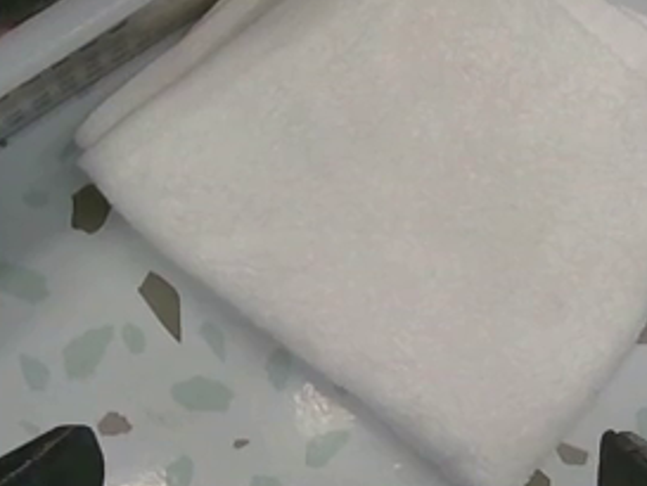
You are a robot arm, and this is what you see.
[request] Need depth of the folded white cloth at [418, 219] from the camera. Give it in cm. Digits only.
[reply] 31.2
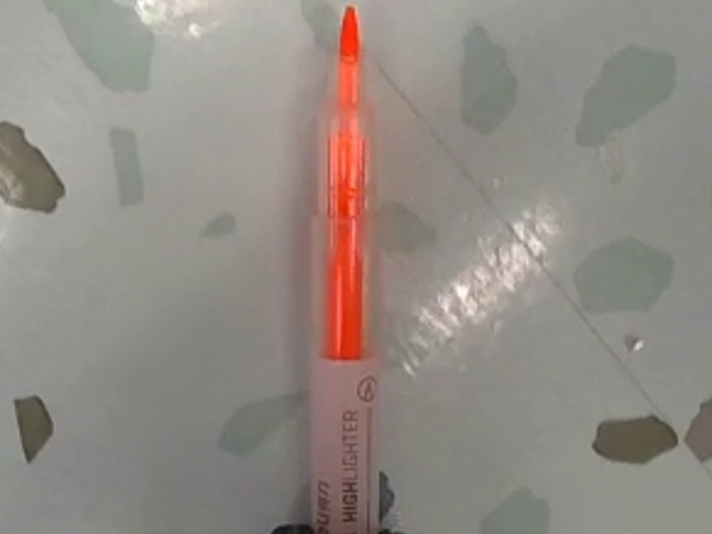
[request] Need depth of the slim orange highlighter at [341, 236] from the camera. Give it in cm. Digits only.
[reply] 13.6
